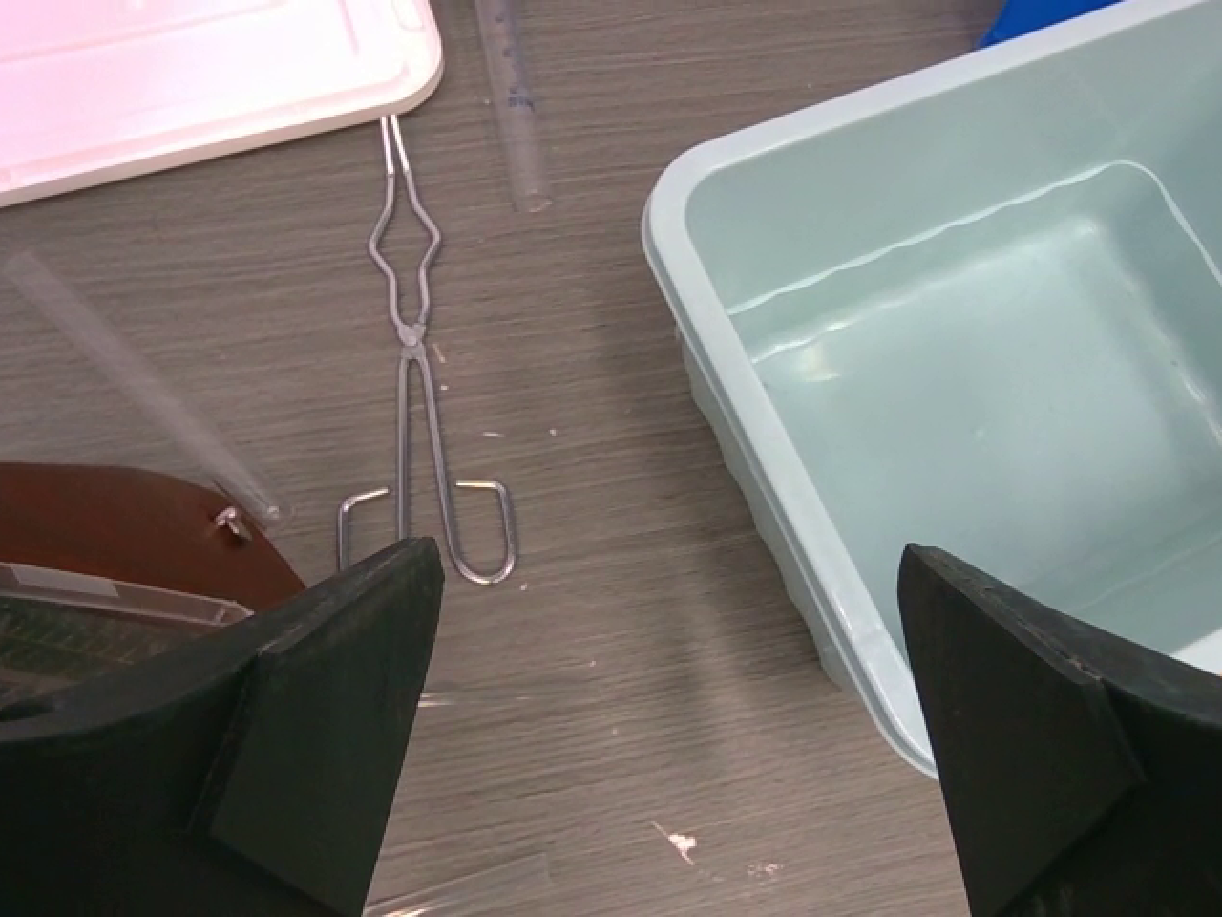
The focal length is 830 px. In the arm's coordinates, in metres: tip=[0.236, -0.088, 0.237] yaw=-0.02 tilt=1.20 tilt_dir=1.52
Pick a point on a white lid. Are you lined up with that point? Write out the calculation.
White lid: at (105, 90)
Where the gripper would land if it went straight down: (630, 665)
Gap right in the picture ≈ -0.270 m
Gap up in the picture ≈ 0.279 m
Picture right, in the arm's axes = (cos(yaw), sin(yaw)) = (cos(-0.02), sin(-0.02)) = (1.000, -0.020)
Picture up, in the arm's axes = (-sin(yaw), cos(yaw)) = (0.020, 1.000)
Move = gap right × picture right + gap up × picture up = -0.270 × (1.000, -0.020) + 0.279 × (0.020, 1.000) = (-0.264, 0.284) m
New position = tip + move = (0.236, -0.088) + (-0.264, 0.284) = (-0.028, 0.196) m
Length of the move = √((-0.264)² + 0.284²) = 0.388 m
Lined up (within 0.02 m)? 0.388 ≥ 0.02, so no
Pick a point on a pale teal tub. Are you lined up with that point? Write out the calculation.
Pale teal tub: at (1077, 277)
Where the gripper would land if it went straight down: (630, 665)
Gap right in the picture ≈ 0.229 m
Gap up in the picture ≈ 0.195 m
Picture right, in the arm's axes = (cos(yaw), sin(yaw)) = (cos(-0.02), sin(-0.02)) = (1.000, -0.020)
Picture up, in the arm's axes = (-sin(yaw), cos(yaw)) = (0.020, 1.000)
Move = gap right × picture right + gap up × picture up = 0.229 × (1.000, -0.020) + 0.195 × (0.020, 1.000) = (0.233, 0.190) m
New position = tip + move = (0.236, -0.088) + (0.233, 0.190) = (0.469, 0.102) m
Length of the move = √(0.233² + 0.190²) = 0.301 m
Lined up (within 0.02 m)? 0.301 ≥ 0.02, so no
